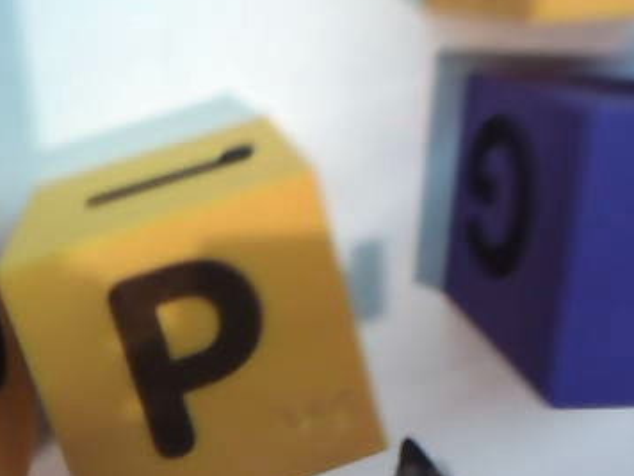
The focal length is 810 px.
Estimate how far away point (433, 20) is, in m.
0.170
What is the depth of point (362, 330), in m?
0.184
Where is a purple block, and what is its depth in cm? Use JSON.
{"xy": [629, 230], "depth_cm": 13.1}
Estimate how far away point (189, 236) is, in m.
0.122
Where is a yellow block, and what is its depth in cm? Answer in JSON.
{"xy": [171, 284], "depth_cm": 12.3}
